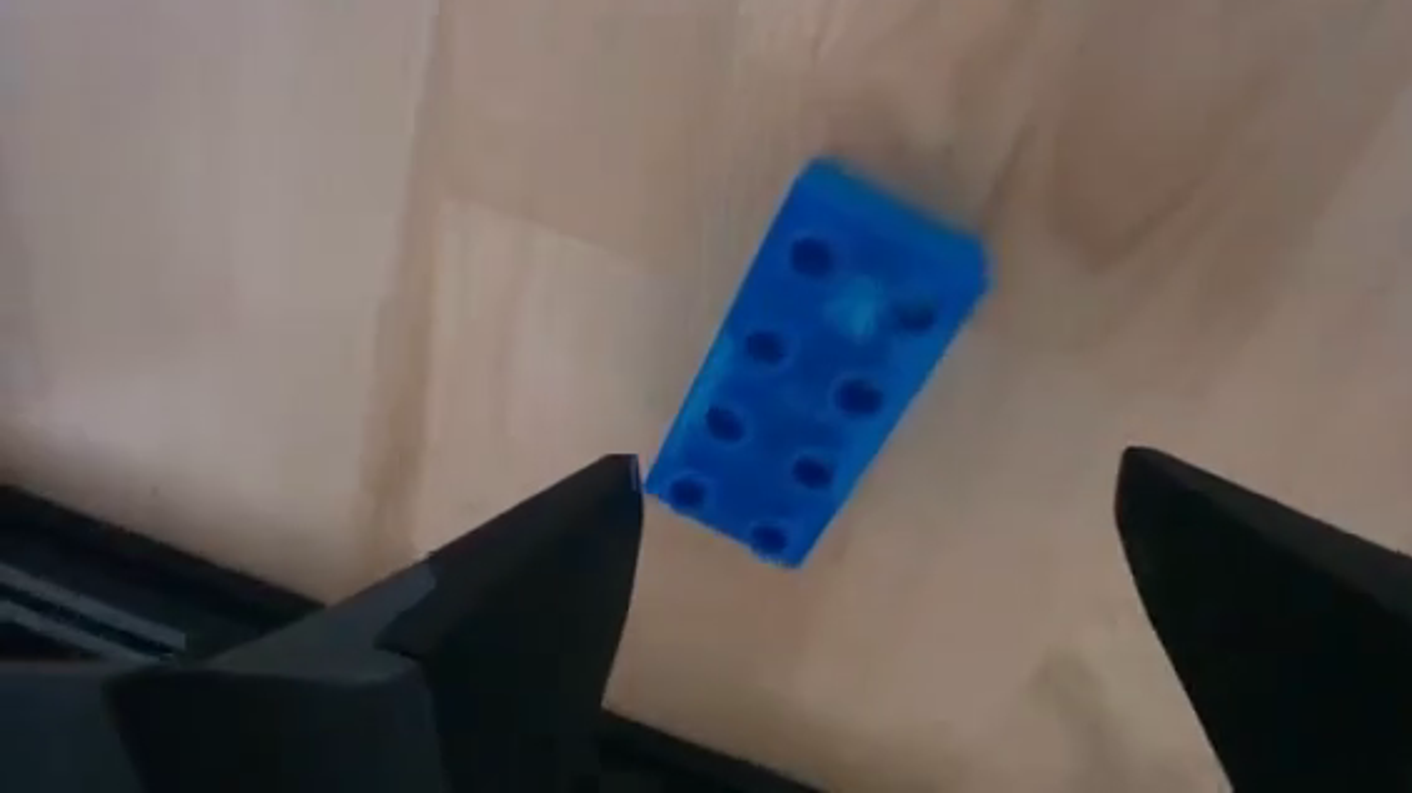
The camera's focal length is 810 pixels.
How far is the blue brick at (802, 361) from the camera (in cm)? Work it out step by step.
Actual size ≈ 3.2 cm
Edge pixels: (724, 320), (902, 415)
Size in pixels = √((902 - 724)² + (415 - 320)²) = 202 px
Distance = focal length × actual size / size in pixels = 810 × 3.2 / 202 = 12.8 cm
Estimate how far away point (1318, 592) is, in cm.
6.9
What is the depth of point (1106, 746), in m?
0.177
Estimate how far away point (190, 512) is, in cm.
19.3
